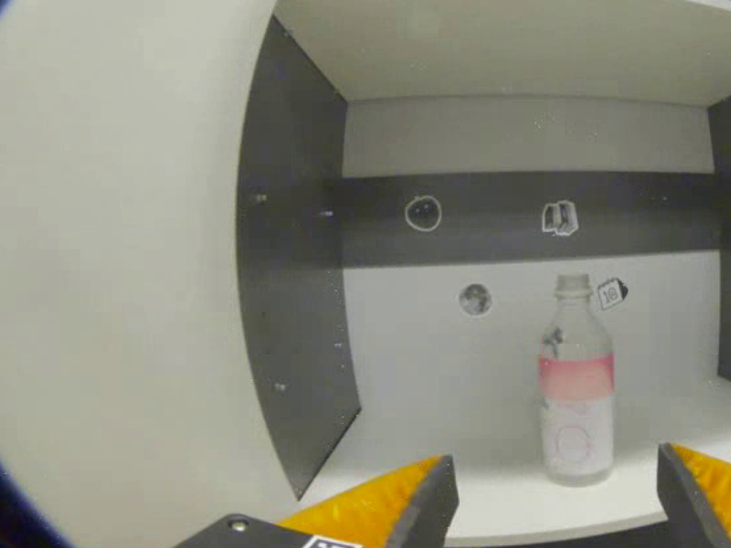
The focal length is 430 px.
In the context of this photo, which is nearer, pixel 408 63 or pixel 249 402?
pixel 249 402

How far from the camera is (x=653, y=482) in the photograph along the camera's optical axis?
255mm

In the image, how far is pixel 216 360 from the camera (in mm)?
240

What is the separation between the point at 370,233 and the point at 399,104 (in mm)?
189

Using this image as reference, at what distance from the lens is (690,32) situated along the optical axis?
228mm

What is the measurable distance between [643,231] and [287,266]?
42.3 cm

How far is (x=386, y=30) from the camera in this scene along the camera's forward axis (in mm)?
322

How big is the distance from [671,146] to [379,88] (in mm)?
393

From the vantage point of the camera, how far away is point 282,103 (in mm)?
344

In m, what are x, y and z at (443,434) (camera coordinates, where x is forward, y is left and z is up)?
(0.451, -0.074, -0.209)

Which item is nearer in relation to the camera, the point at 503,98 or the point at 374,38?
the point at 374,38

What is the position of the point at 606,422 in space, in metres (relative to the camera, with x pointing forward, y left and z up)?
(0.281, -0.181, -0.143)

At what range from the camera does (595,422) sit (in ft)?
0.919

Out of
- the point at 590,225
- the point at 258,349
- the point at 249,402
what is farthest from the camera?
the point at 590,225

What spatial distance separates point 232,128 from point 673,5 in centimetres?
34.5

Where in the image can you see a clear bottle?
(577, 383)

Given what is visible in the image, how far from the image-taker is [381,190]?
1.687 feet

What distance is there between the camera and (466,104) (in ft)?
1.581
